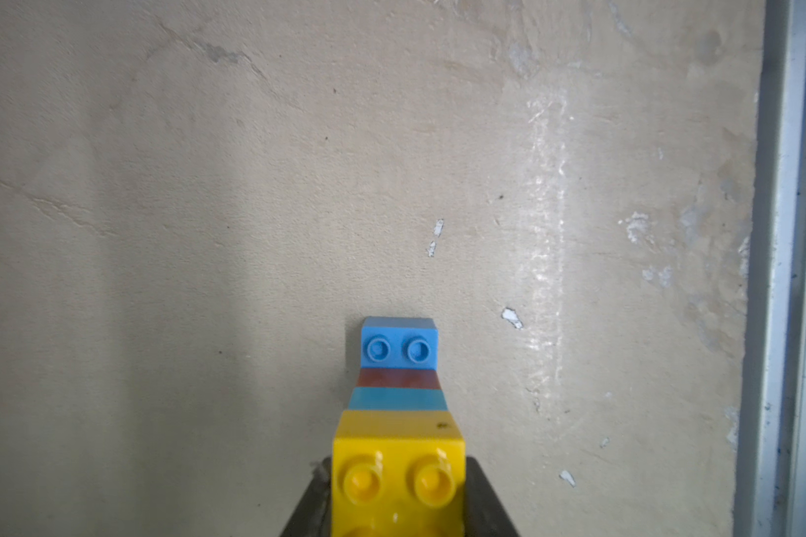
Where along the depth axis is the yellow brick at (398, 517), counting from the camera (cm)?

7.3

